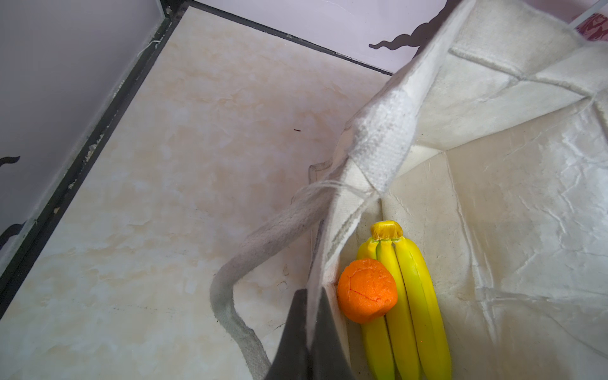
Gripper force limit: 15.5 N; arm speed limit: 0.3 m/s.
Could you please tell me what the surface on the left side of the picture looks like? A pale, marble-patterned surface
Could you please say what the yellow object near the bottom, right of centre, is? It looks like a bunch of bananas, possibly toy ones.
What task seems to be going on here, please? The gripper seems to be putting items into a bag or taking them out of it.
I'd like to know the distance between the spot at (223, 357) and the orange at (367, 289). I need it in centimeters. approximately 18.8 centimetres
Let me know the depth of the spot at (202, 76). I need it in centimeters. approximately 39.8 centimetres
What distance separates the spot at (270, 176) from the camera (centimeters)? approximately 35.4 centimetres
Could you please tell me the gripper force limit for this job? 15.5 N
